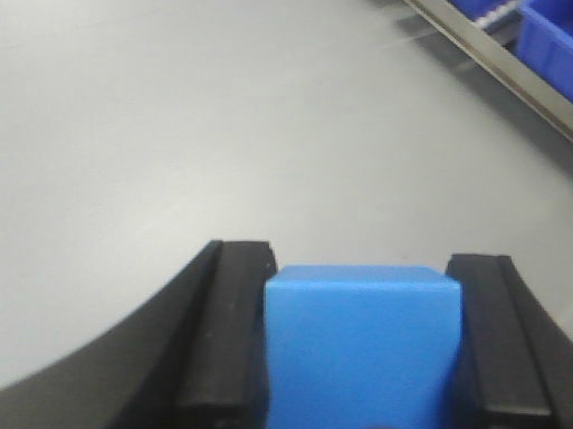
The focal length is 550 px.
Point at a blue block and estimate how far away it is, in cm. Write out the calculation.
Position in the image: (363, 362)
Edges: (267, 362), (454, 365)
Span in the image = sqrt((454 - 267)**2 + (365 - 362)**2) = 187 px
Actual span ~ 3.5 cm
Depth = focal length * actual span / span in the image = 550 * 3.5 / 187 = 10.3 cm
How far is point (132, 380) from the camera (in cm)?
7.7
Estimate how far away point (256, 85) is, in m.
1.52
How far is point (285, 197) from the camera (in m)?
1.35
